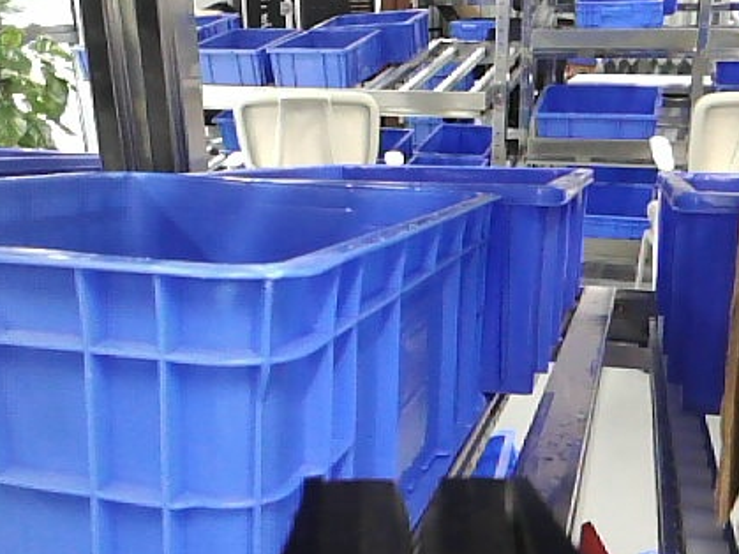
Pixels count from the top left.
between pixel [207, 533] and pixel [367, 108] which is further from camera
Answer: pixel [367, 108]
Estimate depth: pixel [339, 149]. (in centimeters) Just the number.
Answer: 232.4
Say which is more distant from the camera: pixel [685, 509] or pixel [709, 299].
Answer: pixel [709, 299]
